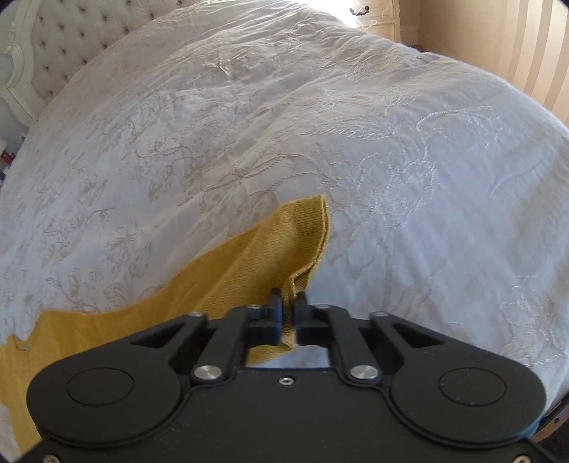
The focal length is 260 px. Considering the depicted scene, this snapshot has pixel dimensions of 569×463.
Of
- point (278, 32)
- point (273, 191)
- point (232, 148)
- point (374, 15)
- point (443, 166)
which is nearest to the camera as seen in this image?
point (443, 166)

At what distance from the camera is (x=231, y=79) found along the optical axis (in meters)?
0.468

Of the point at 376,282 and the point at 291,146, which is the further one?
the point at 291,146

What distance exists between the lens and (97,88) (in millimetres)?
802

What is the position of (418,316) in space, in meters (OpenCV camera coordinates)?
(0.073, 0.046, 0.131)

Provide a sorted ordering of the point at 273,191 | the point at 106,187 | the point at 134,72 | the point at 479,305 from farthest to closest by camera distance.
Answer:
1. the point at 134,72
2. the point at 106,187
3. the point at 273,191
4. the point at 479,305

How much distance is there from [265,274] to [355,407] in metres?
0.105

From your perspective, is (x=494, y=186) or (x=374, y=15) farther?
(x=374, y=15)

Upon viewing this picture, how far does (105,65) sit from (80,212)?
0.918 m

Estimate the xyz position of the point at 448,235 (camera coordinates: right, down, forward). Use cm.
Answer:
(9.6, 0.1, 13.8)

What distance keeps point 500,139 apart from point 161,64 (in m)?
0.912

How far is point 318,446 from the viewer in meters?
0.036

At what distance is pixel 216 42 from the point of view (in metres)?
0.613

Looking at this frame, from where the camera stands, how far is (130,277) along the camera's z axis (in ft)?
0.978

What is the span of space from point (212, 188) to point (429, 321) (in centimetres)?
24.8

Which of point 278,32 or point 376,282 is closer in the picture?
point 376,282

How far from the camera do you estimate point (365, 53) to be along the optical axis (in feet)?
1.104

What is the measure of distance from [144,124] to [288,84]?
336 millimetres

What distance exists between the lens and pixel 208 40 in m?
0.643

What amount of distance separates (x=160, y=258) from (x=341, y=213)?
0.213 meters

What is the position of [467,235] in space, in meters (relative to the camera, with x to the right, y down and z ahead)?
(0.109, 0.001, 0.134)

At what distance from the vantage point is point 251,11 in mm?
683

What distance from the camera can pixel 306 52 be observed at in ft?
1.387
